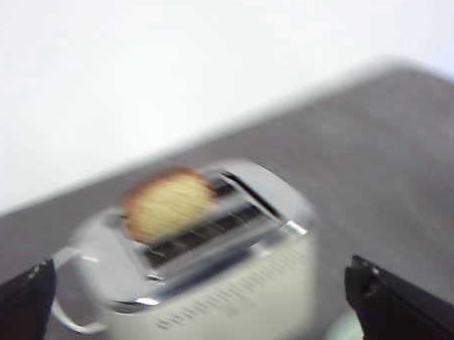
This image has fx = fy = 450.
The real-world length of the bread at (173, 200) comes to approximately 10 cm.
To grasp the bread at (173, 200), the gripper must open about 7 cm.
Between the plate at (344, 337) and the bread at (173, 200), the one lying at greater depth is the bread.
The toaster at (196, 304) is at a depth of 44 cm.
